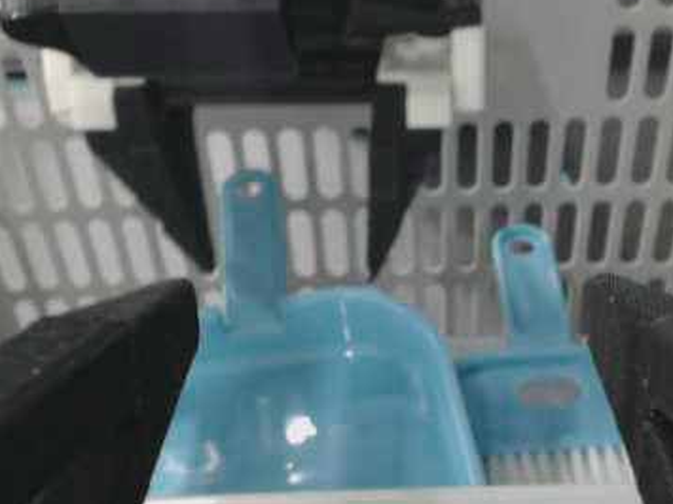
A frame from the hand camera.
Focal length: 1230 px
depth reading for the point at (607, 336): 146 millimeters.
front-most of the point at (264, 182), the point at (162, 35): The point at (162, 35).
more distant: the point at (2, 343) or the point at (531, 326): The point at (531, 326).
